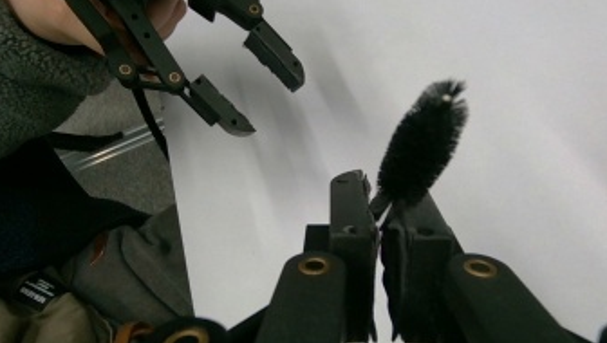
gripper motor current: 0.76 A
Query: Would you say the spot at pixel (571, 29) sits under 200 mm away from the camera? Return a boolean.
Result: false
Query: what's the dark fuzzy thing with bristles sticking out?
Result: a small black brush
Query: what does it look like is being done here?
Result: someone seems to be using hand-held grippers to pick up or move a small item over a white table.
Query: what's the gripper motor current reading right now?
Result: 0.76 A
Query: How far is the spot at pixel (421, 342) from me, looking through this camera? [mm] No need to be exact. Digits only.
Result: 78
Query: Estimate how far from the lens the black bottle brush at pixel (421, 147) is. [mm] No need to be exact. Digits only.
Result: 81
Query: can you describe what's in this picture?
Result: a black gripper holds a small black bristly brush over a white surface, while another black gripper and part of a person show at the left.
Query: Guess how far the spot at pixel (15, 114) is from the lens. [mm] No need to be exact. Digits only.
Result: 299
